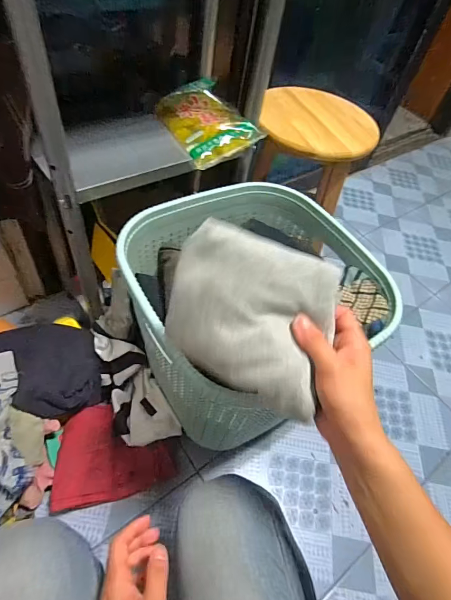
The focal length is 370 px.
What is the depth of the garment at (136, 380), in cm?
72.2
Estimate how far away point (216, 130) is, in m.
0.664
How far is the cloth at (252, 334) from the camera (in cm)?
34.7
